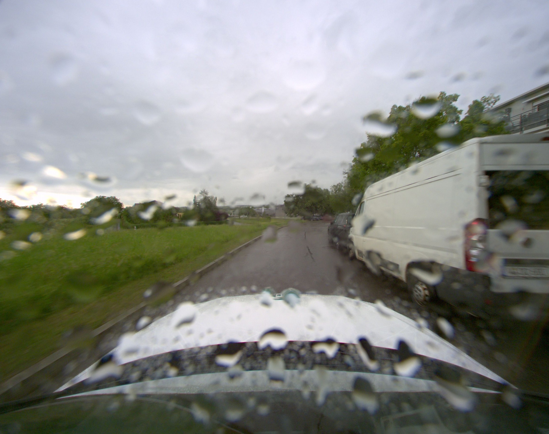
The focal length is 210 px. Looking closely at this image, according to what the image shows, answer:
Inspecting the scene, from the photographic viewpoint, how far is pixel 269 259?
7.48m

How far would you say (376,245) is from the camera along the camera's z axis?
15.6 ft

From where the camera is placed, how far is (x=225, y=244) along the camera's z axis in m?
10.4

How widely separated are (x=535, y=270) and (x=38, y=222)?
102m

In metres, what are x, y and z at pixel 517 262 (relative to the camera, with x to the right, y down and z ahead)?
(2.78, 0.54, 2.38)

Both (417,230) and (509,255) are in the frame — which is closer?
(509,255)

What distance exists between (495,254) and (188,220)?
3358 inches

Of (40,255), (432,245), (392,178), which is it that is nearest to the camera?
(432,245)

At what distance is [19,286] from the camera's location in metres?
3.36

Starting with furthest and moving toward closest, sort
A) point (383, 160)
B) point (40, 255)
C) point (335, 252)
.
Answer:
1. point (335, 252)
2. point (383, 160)
3. point (40, 255)

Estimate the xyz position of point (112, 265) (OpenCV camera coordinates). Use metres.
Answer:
(-3.82, 1.13, 4.72)

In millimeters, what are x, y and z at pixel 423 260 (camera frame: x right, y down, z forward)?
(2190, 664, 3108)

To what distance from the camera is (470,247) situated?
2.41 m

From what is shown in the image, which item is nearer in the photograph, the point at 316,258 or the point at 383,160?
the point at 316,258

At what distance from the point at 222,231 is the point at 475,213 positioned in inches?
545

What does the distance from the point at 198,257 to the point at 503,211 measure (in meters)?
7.53

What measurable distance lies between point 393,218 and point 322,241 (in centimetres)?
865

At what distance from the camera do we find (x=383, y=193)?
4.54 m

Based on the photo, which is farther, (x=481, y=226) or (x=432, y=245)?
(x=432, y=245)

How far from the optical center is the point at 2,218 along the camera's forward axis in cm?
6367

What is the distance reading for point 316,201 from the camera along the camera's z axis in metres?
47.5

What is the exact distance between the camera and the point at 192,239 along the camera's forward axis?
10286 mm

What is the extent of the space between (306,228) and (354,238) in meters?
20.1
